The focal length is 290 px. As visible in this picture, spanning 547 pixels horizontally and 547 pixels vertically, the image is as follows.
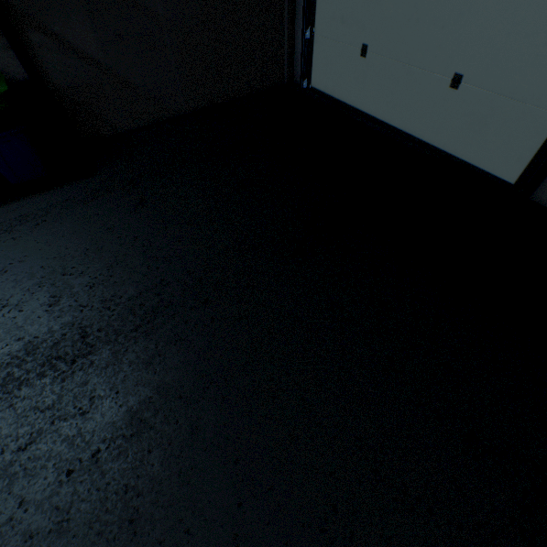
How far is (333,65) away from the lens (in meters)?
2.87

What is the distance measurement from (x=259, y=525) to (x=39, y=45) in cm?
327

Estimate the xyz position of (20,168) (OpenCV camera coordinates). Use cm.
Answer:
(-185, -77, 211)

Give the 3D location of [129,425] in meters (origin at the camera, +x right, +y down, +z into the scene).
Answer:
(-0.60, 0.63, 1.22)

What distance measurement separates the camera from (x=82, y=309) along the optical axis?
1.58 metres

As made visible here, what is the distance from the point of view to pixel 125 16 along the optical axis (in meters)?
2.29

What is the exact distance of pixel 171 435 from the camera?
3.92 feet

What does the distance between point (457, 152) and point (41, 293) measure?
3001mm

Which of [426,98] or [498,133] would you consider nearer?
[498,133]

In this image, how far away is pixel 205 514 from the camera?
1.04 metres

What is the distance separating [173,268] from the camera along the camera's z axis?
5.70 ft

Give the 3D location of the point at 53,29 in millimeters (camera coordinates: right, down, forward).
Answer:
(-1629, -1802, 2123)

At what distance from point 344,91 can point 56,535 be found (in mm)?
3618

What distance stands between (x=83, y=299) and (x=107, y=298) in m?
0.13

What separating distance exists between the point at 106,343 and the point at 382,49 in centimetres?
293

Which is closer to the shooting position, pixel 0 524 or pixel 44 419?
pixel 0 524

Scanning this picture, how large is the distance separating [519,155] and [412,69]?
1017 mm

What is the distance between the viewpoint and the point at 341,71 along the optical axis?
9.29 feet

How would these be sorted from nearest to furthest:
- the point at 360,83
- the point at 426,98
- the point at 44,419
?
the point at 44,419 → the point at 426,98 → the point at 360,83

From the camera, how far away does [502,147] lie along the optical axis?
2017 millimetres

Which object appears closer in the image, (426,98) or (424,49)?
(424,49)

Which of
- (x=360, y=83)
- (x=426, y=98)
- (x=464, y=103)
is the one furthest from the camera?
(x=360, y=83)

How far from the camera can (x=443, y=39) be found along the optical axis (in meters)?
2.01
